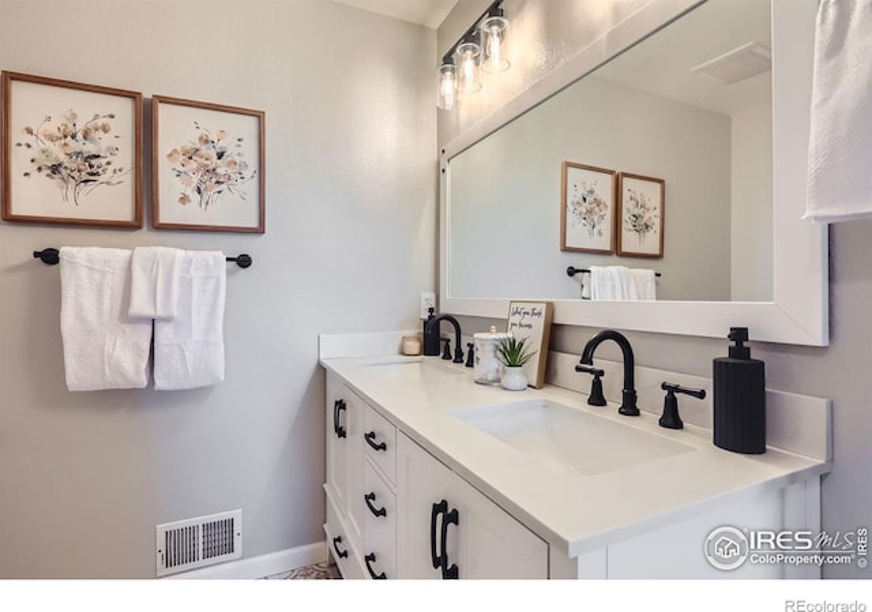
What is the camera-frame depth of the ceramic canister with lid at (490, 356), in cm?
131.8
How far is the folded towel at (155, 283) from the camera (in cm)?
140.2
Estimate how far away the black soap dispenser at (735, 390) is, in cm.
72.9
